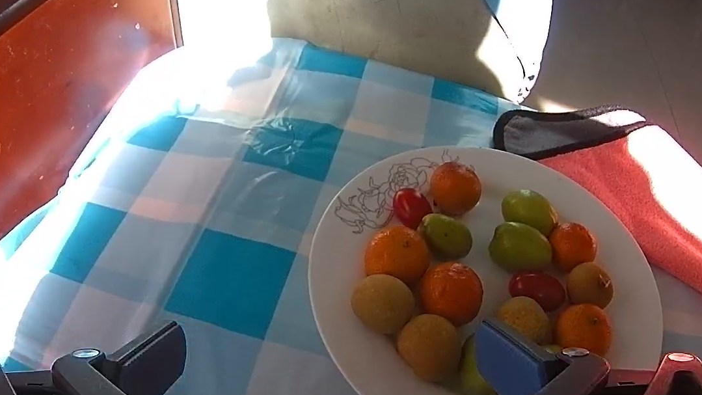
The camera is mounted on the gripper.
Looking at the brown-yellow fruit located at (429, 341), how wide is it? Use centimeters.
about 2.6 cm
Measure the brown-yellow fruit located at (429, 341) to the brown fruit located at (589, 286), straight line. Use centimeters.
about 9.5 cm
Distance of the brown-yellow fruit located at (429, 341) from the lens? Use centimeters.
about 20.5 cm
